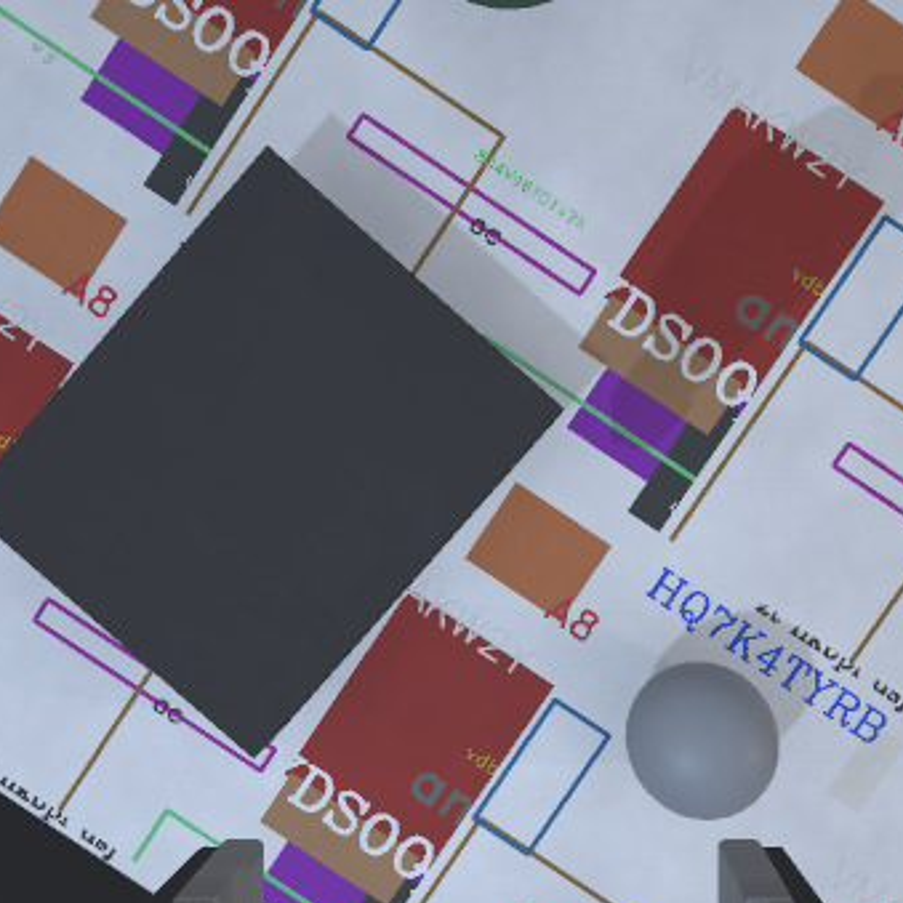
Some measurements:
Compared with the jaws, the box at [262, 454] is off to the left.
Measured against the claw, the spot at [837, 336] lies right.
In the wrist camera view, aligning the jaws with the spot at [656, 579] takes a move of 0.05 meters to the right and 0.03 meters up.
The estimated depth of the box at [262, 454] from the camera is 0.27 meters.
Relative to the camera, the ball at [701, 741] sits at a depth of 0.26 meters.
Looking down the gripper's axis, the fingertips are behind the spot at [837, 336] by 0.17 meters.
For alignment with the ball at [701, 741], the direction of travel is right.
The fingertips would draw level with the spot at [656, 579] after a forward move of 0.17 meters.
